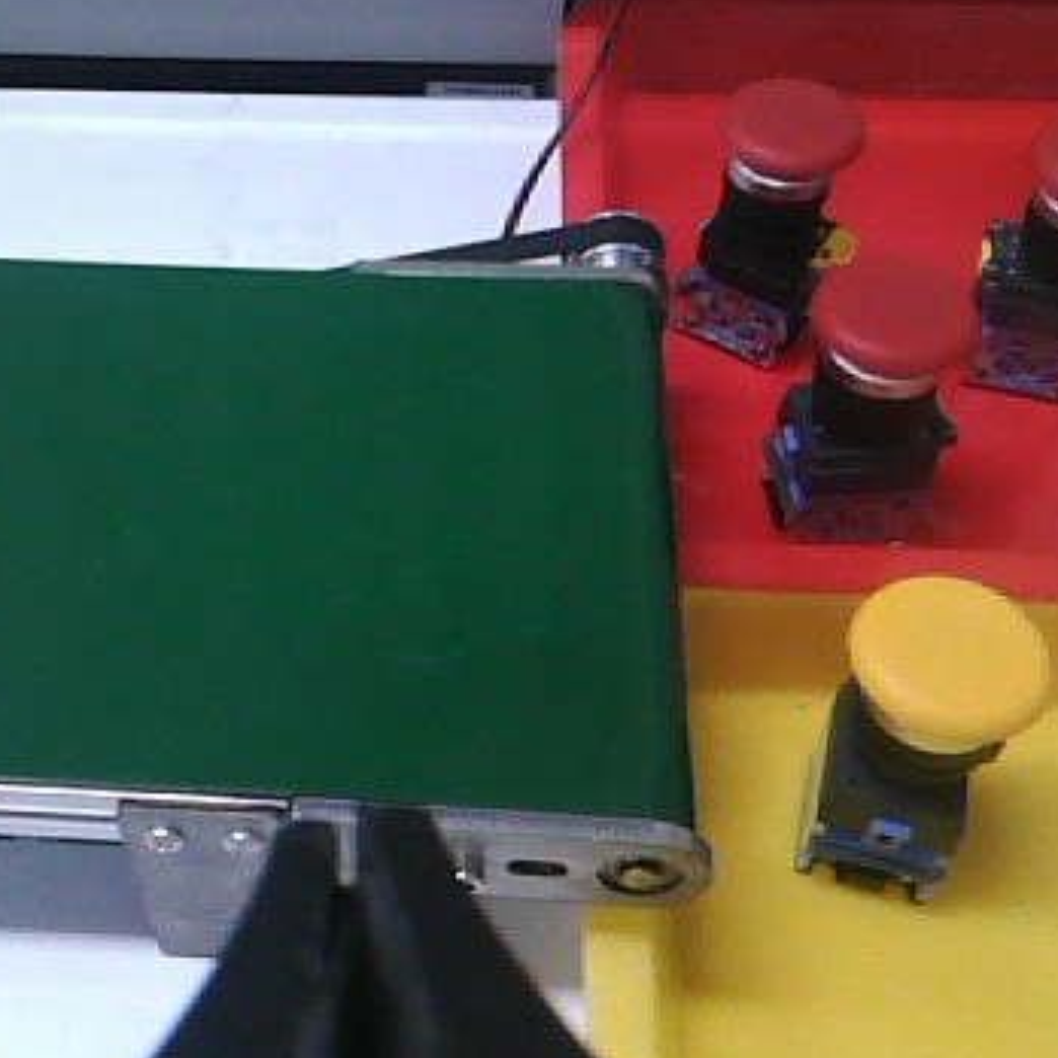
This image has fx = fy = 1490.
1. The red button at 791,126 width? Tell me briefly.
3.5 cm or so.
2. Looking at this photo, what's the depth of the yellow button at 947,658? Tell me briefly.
Maybe 29.2 cm.
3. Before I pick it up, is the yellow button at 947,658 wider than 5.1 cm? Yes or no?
No.
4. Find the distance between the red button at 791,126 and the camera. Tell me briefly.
Roughly 39.6 cm.
